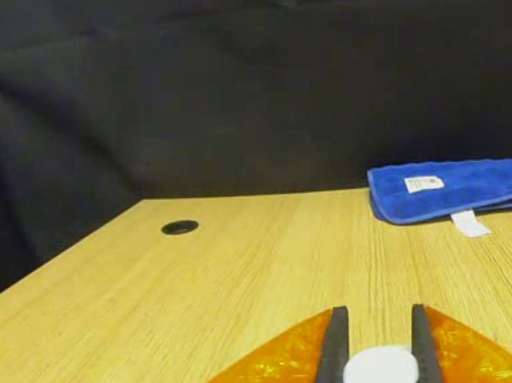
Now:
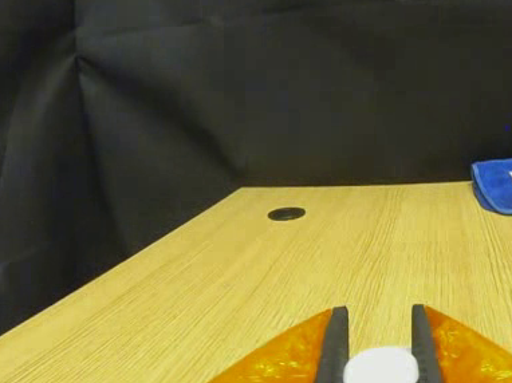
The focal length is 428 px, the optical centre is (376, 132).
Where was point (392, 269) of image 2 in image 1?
[270, 285]
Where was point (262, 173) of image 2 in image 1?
[159, 185]
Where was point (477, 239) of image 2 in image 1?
[362, 251]
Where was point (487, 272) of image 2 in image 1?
[364, 287]
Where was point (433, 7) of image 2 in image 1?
[319, 11]
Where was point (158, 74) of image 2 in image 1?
[55, 87]
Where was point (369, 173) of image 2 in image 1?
[263, 182]
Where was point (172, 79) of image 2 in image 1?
[68, 92]
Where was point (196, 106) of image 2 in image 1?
[92, 119]
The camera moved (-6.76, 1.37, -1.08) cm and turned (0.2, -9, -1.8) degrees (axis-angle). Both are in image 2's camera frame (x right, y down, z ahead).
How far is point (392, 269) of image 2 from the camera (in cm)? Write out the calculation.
Same point in image 1: (270, 285)
Lens distortion: too large to triangulate
Depth by eye ≈ 42.7 cm
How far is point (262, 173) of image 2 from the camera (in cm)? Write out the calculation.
Same point in image 1: (159, 185)
Lens distortion: too large to triangulate
Depth by eye ≈ 72.1 cm
